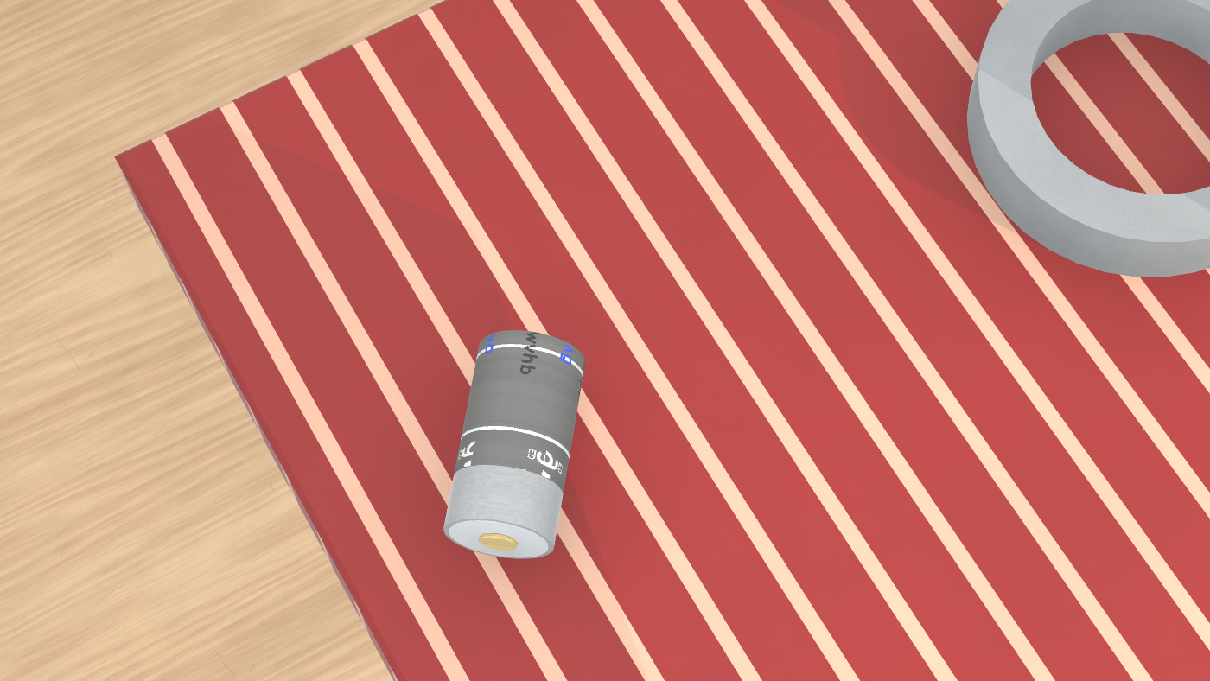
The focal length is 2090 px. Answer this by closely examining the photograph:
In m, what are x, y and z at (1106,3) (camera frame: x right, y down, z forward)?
(0.165, -0.111, 0.689)

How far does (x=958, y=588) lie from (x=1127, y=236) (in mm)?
122

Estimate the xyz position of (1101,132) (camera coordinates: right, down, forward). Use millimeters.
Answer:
(164, -69, 690)

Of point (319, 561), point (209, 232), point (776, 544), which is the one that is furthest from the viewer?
point (319, 561)

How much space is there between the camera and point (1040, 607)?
622mm

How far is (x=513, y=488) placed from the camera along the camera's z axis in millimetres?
604

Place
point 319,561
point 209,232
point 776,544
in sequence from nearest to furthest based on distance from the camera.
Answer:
point 776,544, point 209,232, point 319,561

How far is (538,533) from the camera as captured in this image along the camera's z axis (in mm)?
605

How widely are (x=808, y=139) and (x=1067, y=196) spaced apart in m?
0.089

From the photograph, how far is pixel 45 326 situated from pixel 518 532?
0.915 meters

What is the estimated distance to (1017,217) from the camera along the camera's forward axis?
672 mm

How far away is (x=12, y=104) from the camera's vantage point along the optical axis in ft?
4.986

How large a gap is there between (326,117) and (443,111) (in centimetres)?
3.9

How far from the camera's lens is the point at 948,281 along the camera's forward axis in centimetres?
66.8

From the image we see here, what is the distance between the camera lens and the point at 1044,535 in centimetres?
63.1

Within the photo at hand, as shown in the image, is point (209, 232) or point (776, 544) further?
point (209, 232)

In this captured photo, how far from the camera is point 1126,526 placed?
0.632 metres

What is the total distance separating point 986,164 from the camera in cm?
67.5

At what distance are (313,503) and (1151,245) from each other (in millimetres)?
271

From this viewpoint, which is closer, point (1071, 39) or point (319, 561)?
point (1071, 39)

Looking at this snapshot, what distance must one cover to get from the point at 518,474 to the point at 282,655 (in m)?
0.777

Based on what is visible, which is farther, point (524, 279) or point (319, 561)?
point (319, 561)

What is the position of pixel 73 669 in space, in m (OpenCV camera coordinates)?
(-0.341, 0.211, 1.340)
